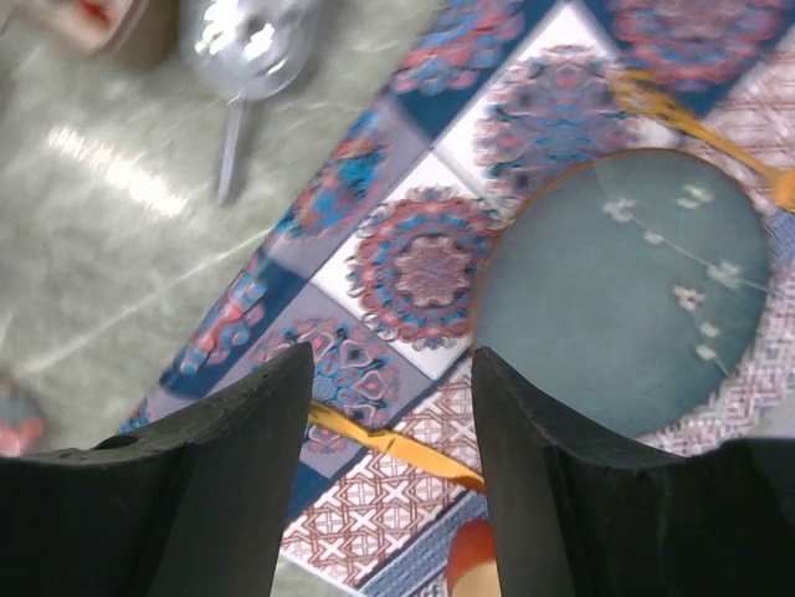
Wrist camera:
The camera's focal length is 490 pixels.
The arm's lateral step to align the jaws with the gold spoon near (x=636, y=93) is 14.9 centimeters right.
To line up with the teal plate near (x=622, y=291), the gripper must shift right.
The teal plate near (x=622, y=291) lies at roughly 34.1 centimeters from the camera.
